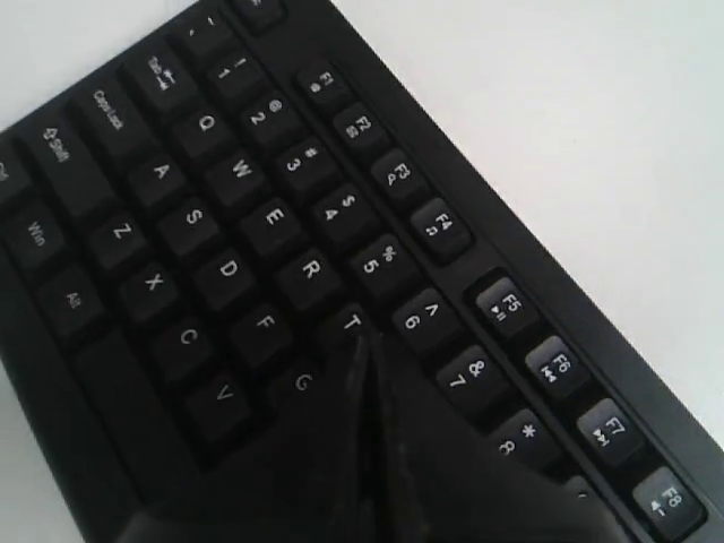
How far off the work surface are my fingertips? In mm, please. approximately 44 millimetres
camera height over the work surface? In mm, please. approximately 169 millimetres
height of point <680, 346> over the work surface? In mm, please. approximately 0 millimetres
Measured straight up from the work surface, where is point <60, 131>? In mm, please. approximately 15 millimetres
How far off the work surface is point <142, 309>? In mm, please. approximately 17 millimetres
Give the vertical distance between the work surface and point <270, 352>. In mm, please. approximately 19 millimetres
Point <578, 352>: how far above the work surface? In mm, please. approximately 21 millimetres
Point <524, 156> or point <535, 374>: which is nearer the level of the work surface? point <524, 156>
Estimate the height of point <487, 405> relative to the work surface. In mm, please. approximately 22 millimetres
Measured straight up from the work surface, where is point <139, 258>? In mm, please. approximately 16 millimetres
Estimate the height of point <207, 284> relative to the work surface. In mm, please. approximately 18 millimetres
